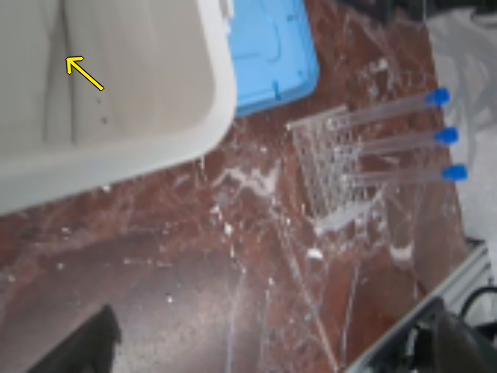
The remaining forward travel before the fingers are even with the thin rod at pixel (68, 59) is 8.5 inches.
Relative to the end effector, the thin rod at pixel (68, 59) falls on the left.
